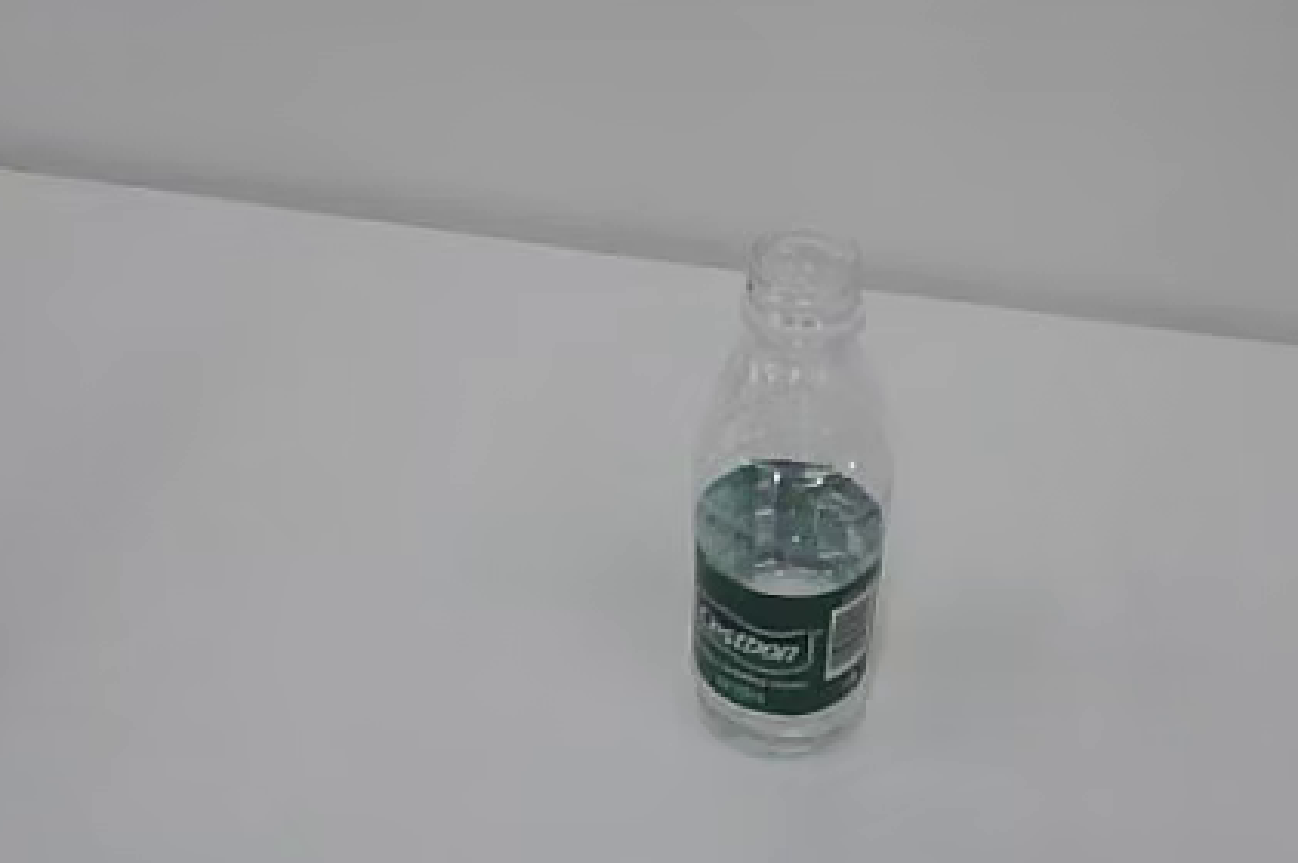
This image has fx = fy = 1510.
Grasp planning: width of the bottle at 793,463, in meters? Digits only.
0.056
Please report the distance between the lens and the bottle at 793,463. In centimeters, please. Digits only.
41.4
